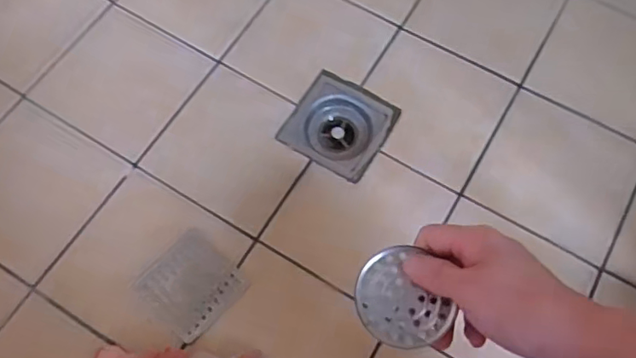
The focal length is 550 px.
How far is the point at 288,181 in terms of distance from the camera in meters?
0.561

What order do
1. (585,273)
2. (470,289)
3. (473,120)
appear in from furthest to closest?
(473,120) > (585,273) > (470,289)

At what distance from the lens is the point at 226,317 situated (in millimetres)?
507

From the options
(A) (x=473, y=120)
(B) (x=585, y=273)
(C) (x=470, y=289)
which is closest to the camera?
(C) (x=470, y=289)

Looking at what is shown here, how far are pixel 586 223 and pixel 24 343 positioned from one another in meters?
0.570

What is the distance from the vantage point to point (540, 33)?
2.045ft

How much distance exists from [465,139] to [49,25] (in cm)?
47.1

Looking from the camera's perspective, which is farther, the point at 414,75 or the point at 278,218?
the point at 414,75

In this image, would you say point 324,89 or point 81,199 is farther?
point 324,89

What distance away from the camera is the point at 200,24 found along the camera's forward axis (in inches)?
24.69

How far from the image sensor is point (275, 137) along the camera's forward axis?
0.578 meters

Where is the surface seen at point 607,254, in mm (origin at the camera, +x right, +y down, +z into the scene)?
(280, 73, 533)

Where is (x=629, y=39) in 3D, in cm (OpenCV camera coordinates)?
(35.3, -15.8, 62.3)

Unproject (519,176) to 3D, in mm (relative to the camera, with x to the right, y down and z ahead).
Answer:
(208, -3, 567)

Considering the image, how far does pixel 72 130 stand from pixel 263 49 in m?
0.223

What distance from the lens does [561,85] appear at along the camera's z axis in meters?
0.603

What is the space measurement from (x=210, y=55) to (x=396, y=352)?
369 mm

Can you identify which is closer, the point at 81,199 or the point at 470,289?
the point at 470,289

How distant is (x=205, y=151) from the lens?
1.868ft

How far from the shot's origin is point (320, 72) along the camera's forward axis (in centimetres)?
61.2

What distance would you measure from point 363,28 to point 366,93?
0.268ft

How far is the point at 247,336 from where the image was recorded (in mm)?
503

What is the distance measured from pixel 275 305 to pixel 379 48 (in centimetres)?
30.8
